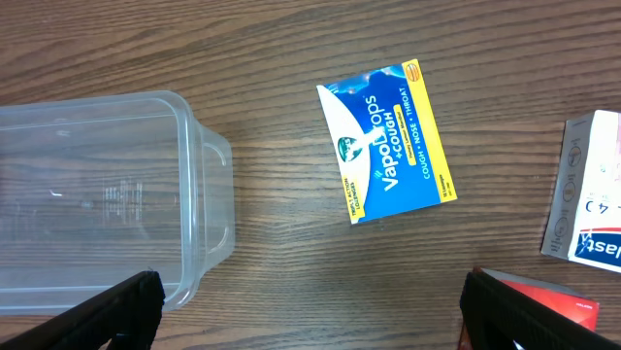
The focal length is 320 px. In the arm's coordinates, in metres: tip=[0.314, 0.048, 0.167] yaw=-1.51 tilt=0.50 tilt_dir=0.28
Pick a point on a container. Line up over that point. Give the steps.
Container: at (117, 209)
Going straight down, the gripper lands at: (332, 226)
Gap right in the image: about -0.206 m
Gap up in the image: about 0.011 m
Image right, in the arm's axes = (cos(yaw), sin(yaw)) = (cos(-1.51), sin(-1.51)) = (0.061, -0.998)
Image up, in the arm's axes = (-sin(yaw), cos(yaw)) = (0.998, 0.061)
Move = gap right * image right + gap up * image up = -0.206 * (0.061, -0.998) + 0.011 * (0.998, 0.061) = (-0.002, 0.206) m
New position = tip + move = (0.314, 0.048) + (-0.002, 0.206) = (0.312, 0.254) m
Distance to move = sqrt((-0.002)^2 + 0.206^2) = 0.206 m
Already lined up (within 0.02 m)? 0.206 >= 0.02, so no
